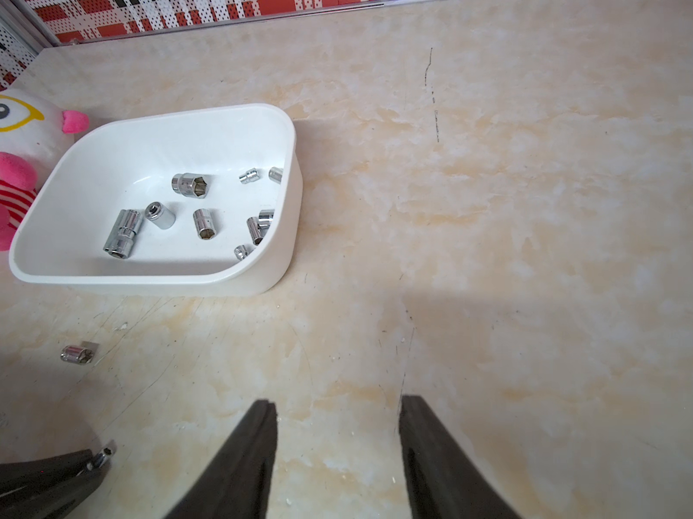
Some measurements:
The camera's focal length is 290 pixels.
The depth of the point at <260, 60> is 0.415 m.
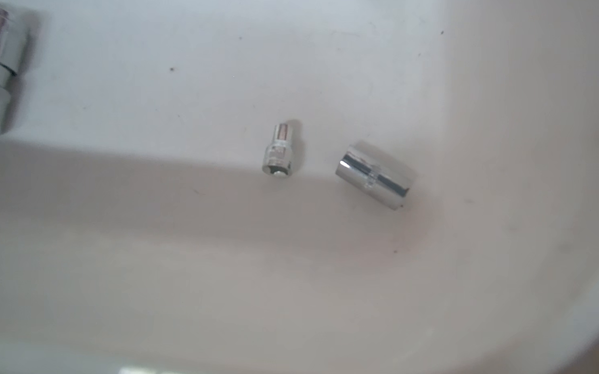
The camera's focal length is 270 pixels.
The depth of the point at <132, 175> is 0.114 m.
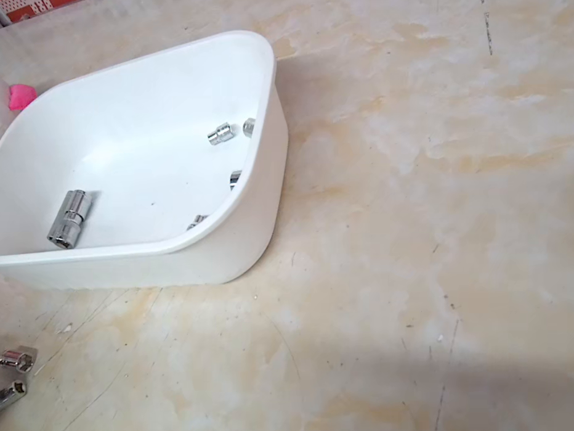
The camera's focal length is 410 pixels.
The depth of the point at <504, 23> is 0.316 m.
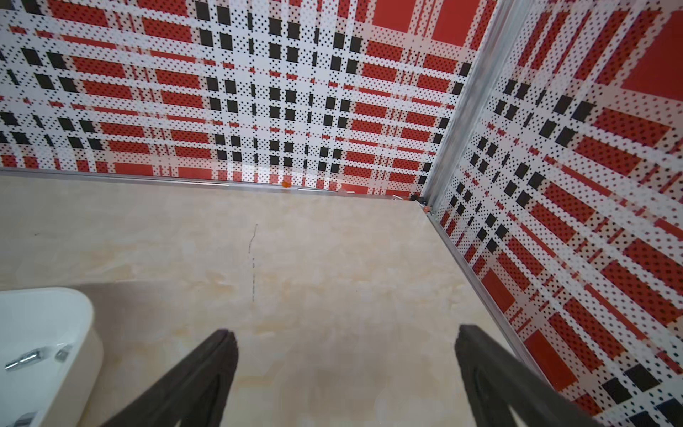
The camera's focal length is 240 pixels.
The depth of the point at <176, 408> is 0.068 m.
